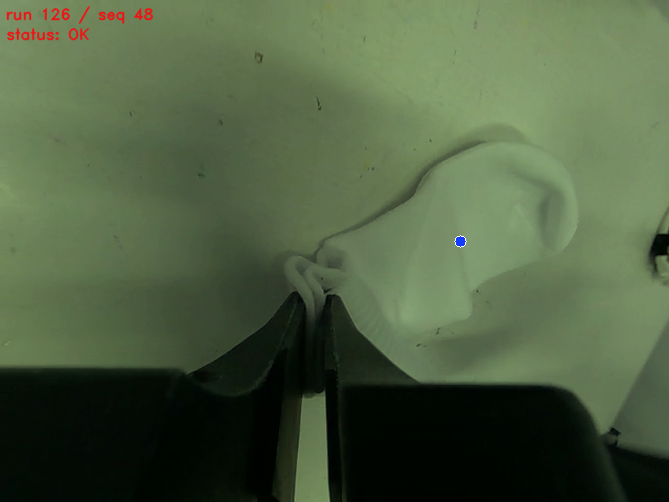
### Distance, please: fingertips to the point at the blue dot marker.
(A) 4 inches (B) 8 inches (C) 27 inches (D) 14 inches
(A)

